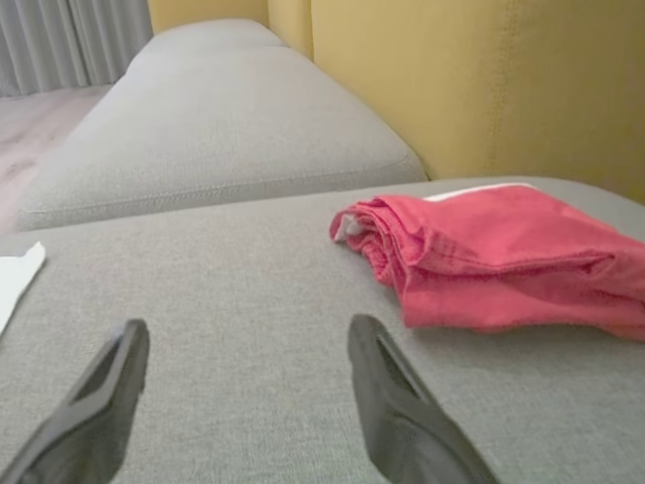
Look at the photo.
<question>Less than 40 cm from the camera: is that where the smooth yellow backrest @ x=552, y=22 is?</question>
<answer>No.</answer>
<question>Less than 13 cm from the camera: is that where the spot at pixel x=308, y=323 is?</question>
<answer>No.</answer>
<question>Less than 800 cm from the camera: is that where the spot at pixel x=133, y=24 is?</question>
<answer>Yes.</answer>
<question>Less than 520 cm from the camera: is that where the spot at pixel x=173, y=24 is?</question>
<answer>Yes.</answer>
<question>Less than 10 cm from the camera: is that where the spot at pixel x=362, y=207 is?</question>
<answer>No.</answer>
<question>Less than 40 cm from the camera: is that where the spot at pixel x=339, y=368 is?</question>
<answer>Yes.</answer>
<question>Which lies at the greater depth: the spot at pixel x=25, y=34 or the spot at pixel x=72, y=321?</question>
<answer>That would be the spot at pixel x=25, y=34.</answer>
